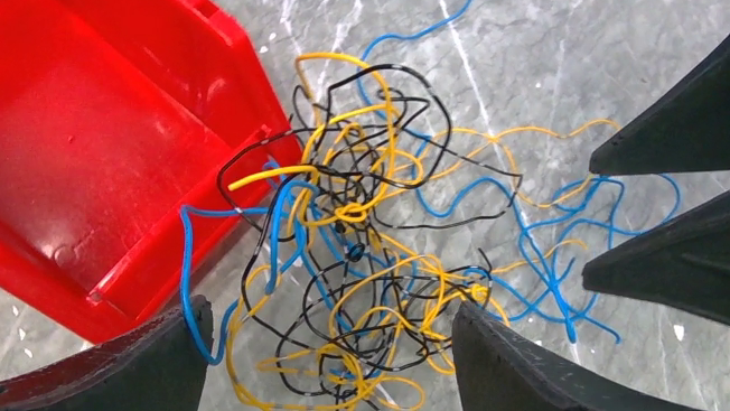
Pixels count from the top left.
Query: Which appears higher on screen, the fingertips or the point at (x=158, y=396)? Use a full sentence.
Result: The fingertips are higher in the image.
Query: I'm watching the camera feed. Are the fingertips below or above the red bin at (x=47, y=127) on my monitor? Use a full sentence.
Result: In the frame, the fingertips are below the red bin at (x=47, y=127).
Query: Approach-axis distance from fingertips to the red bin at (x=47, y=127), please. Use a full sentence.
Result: The approach-axis offset between the TCP and the red bin at (x=47, y=127) is 10.7 cm.
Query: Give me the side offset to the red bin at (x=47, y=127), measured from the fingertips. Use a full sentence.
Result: The lateral offset of the red bin at (x=47, y=127) from the gripper fingertips is 14.0 cm left.
